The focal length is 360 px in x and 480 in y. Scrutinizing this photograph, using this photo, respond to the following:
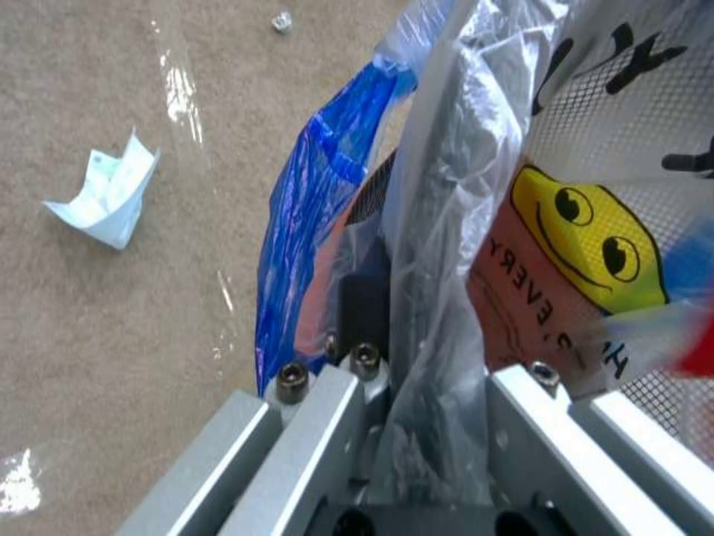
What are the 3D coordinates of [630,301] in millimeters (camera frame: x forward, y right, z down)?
(184, 140, 14)

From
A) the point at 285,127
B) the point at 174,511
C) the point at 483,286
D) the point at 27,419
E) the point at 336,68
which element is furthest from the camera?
the point at 336,68

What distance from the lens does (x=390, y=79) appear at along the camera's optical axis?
0.13 metres

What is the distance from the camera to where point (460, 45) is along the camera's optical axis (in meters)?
0.09

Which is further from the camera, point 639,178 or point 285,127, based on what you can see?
point 285,127

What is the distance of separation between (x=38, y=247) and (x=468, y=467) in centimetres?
47.7

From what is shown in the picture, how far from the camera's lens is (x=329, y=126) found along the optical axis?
0.439 feet

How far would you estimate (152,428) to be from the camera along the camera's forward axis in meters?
0.39

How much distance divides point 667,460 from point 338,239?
103 millimetres

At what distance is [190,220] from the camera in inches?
18.44

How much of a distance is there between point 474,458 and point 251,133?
528mm

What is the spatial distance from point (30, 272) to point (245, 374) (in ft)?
0.78

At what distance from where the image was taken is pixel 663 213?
16.1 centimetres

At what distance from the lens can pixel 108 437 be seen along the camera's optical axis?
1.213 feet

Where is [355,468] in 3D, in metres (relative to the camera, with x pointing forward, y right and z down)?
(0.091, 0.000, 0.038)

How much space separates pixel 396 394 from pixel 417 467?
0.051ft

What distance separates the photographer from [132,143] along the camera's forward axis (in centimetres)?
41.4

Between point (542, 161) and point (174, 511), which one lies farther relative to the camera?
point (542, 161)

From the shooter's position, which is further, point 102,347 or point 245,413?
point 102,347

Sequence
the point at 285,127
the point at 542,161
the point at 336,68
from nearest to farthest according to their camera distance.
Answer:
1. the point at 542,161
2. the point at 285,127
3. the point at 336,68

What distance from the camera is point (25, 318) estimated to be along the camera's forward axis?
36.5 centimetres

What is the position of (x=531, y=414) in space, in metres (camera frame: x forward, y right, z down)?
(0.075, 0.036, 0.023)

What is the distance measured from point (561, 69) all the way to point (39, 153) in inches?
20.41
